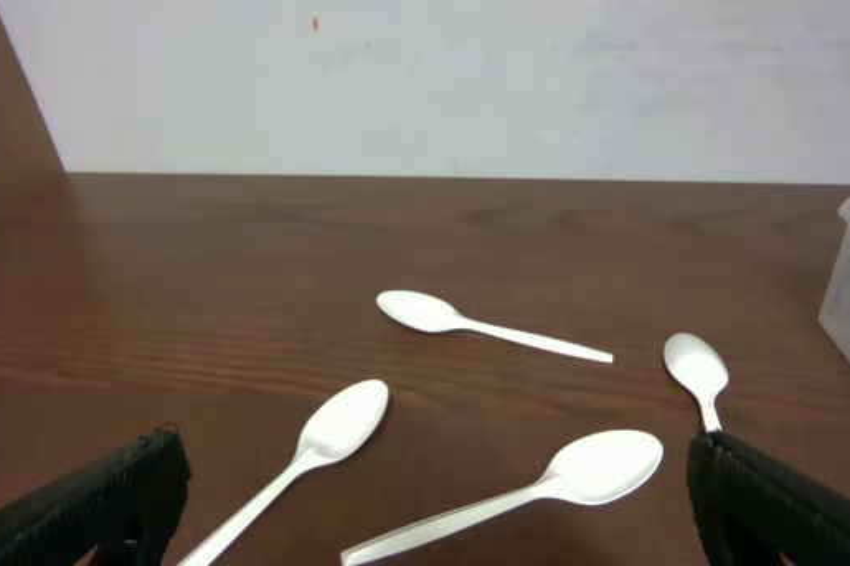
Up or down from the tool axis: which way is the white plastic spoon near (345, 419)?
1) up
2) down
2

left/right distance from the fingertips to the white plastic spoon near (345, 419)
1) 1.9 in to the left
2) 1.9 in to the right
1

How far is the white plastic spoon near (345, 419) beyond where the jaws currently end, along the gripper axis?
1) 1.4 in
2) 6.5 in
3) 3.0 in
2

